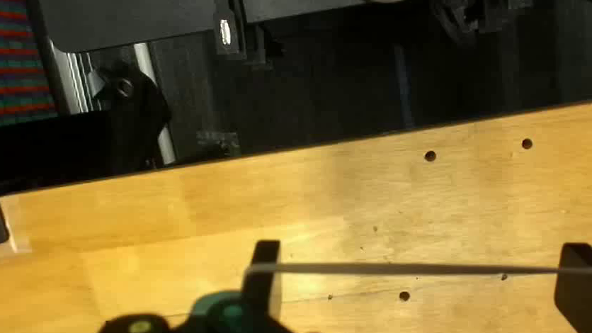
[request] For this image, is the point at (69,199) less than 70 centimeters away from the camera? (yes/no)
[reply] Yes.
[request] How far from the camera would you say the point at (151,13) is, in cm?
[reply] 50.6 centimeters.
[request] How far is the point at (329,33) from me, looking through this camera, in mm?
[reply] 1130 millimeters.
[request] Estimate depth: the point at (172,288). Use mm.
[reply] 516 millimeters.
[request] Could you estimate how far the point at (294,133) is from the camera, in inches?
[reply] 47.1 inches.
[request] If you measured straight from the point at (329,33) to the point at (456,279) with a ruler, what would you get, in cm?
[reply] 77.6 centimeters.
